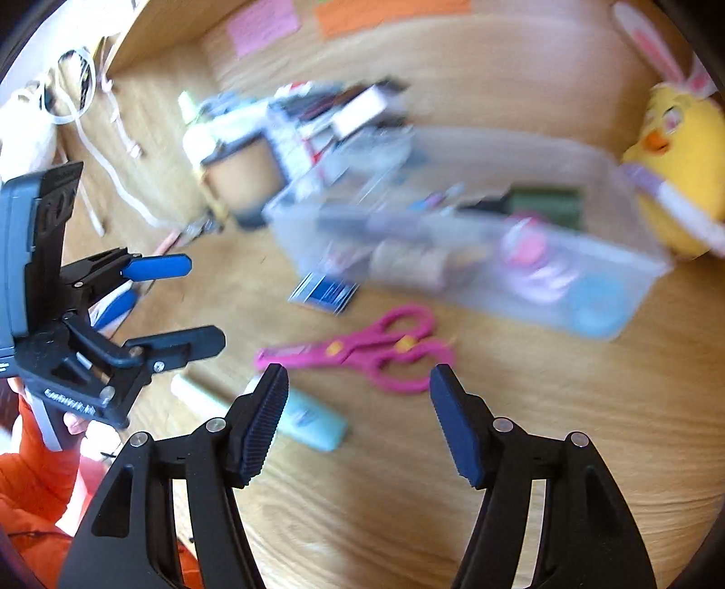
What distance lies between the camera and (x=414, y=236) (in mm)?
150

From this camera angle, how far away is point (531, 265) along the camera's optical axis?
12.4 cm

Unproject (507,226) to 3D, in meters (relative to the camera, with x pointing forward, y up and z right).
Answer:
(0.114, 0.034, 0.070)

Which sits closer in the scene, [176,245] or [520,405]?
[520,405]

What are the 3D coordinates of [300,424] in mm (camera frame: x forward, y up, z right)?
(142, -69, -32)

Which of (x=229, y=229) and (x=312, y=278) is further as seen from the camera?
(x=229, y=229)

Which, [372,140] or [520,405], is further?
[372,140]

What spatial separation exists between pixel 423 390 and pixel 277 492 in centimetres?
10.4

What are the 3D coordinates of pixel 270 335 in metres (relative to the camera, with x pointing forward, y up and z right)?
(0.212, -0.027, -0.068)

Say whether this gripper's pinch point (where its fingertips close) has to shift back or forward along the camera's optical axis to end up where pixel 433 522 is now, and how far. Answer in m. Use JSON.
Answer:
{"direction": "back", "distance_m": 0.029}

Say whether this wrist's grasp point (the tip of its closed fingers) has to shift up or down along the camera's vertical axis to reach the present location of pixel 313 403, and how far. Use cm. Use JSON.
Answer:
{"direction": "down", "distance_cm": 2.3}

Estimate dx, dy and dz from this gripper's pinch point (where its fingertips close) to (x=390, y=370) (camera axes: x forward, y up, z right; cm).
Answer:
(3.6, -0.6, 1.9)

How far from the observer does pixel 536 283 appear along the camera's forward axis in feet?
0.430

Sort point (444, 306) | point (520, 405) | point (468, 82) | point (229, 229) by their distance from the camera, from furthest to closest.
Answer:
point (229, 229) → point (468, 82) → point (444, 306) → point (520, 405)

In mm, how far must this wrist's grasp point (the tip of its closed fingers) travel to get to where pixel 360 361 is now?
39

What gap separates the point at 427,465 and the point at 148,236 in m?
0.505

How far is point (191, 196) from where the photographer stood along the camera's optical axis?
425 millimetres

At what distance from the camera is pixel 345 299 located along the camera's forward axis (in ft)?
0.681

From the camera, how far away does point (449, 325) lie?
0.176 m

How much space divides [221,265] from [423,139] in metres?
0.267

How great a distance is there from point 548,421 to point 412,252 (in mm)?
127

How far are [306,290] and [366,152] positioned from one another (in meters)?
0.167

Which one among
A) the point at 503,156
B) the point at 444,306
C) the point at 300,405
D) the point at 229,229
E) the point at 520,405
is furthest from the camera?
the point at 229,229

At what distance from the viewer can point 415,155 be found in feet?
0.848

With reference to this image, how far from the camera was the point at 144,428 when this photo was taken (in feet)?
0.572

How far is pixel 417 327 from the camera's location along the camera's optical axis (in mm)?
177

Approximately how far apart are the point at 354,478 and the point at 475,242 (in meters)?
0.139
